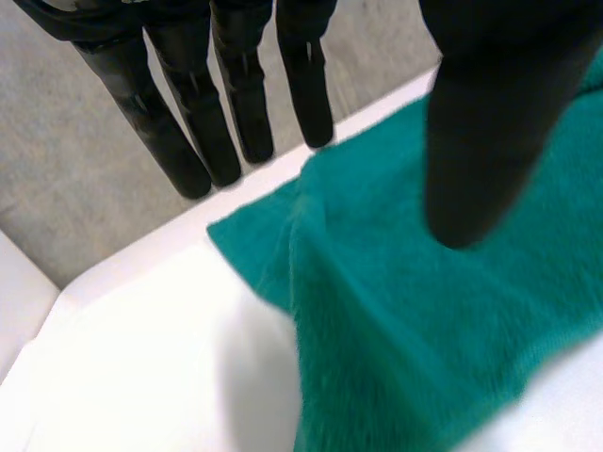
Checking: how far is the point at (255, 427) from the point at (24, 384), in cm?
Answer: 30.9 centimeters
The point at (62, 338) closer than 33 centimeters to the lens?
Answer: no
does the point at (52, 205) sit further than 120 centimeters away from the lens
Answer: no
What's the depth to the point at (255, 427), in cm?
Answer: 19.8 centimeters
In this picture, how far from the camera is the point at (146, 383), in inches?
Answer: 10.7 inches
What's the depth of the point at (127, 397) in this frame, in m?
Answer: 0.271 meters
